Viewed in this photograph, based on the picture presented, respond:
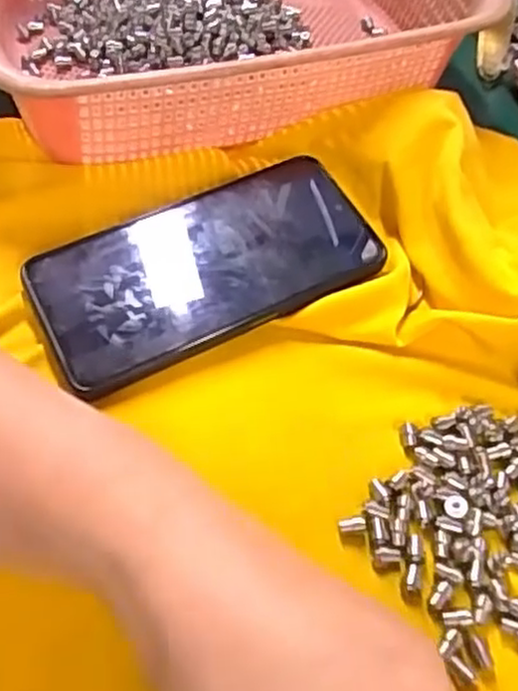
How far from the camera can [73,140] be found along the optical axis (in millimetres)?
362

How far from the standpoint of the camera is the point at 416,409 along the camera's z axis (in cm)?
32.9

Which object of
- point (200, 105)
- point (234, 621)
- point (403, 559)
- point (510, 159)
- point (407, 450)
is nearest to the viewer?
point (234, 621)

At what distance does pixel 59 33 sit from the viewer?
0.441 metres

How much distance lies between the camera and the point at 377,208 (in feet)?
1.264

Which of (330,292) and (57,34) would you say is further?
(57,34)

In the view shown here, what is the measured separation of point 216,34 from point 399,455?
26.7 centimetres

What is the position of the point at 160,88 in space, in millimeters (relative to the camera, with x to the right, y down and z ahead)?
(-48, -125, 342)

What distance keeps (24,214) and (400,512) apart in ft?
0.746

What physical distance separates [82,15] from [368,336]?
28.6 cm

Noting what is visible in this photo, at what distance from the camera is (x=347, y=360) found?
0.338 metres

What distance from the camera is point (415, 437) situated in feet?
1.036

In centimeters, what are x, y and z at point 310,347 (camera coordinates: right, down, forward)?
(2.3, 0.0, 34.0)

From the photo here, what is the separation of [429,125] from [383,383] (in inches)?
5.29

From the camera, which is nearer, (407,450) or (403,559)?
(403,559)

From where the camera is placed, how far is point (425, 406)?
12.98 inches

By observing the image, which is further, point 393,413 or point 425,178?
point 425,178

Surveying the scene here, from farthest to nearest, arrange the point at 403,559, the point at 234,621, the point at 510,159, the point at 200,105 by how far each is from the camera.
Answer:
the point at 510,159, the point at 200,105, the point at 403,559, the point at 234,621

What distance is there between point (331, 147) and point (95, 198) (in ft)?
0.424

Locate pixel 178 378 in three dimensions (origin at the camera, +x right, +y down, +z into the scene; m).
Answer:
(-0.036, 0.014, 0.324)

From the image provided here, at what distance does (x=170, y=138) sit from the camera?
0.378 metres

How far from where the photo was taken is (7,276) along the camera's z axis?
0.343 m

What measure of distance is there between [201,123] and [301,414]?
162 millimetres
